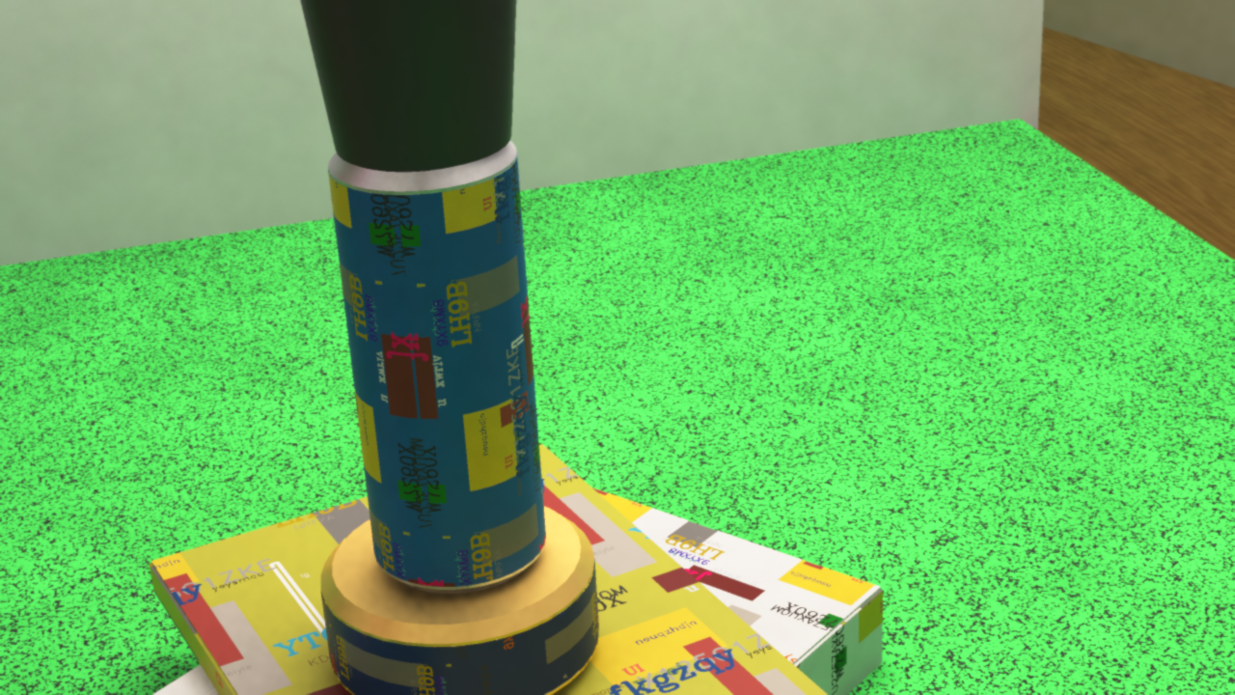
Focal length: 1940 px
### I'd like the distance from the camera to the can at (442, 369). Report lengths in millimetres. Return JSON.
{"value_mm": 545}

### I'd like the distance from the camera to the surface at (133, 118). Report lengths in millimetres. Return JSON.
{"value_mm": 1031}

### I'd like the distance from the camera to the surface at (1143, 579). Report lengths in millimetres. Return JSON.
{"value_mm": 711}

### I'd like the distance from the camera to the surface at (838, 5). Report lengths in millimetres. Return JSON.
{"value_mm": 1114}

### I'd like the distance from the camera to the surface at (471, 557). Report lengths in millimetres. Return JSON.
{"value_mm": 572}

